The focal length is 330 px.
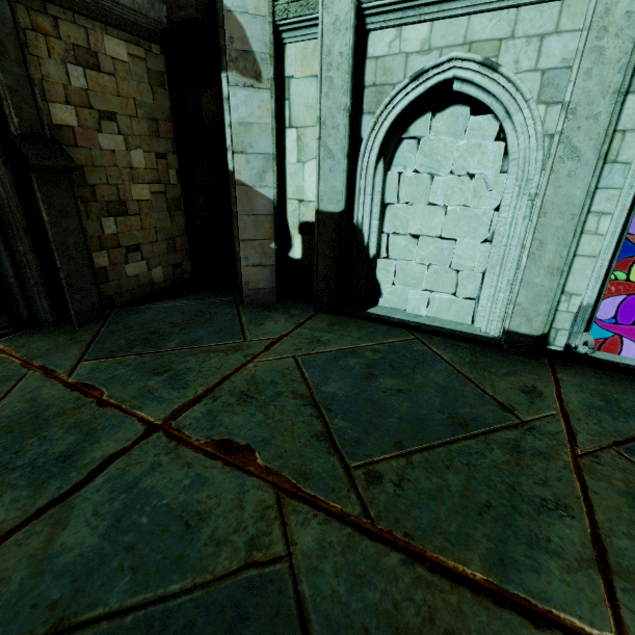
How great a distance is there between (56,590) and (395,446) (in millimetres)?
2883

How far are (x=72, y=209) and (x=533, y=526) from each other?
7.22m

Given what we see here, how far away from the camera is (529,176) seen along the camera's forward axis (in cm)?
473

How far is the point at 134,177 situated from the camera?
21.6ft

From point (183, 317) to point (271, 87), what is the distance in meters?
4.40

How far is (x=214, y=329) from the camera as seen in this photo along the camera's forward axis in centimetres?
594

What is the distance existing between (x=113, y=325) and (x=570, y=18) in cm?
800

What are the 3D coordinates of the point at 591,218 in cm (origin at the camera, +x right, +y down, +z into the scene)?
(373, -134, 451)

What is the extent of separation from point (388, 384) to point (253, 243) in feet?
12.7

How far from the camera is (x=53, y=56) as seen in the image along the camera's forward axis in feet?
16.7

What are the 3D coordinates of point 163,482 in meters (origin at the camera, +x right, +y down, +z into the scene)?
(-1.39, 1.50, 3.03)

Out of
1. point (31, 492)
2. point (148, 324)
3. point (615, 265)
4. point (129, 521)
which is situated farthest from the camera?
point (148, 324)

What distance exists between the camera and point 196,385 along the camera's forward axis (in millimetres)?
4404

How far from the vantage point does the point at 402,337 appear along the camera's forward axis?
19.1 feet

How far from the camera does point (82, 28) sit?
5.33 metres

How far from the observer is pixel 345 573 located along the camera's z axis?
2.37 metres

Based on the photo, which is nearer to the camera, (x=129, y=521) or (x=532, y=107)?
(x=129, y=521)

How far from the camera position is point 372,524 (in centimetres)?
271

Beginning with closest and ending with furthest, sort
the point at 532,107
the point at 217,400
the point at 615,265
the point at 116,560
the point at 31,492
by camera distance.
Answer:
the point at 116,560 → the point at 31,492 → the point at 217,400 → the point at 532,107 → the point at 615,265

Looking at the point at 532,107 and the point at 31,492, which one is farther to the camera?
the point at 532,107

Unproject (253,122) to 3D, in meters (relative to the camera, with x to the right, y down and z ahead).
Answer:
(-1.13, -3.42, 5.81)

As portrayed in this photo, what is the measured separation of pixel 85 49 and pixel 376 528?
792cm
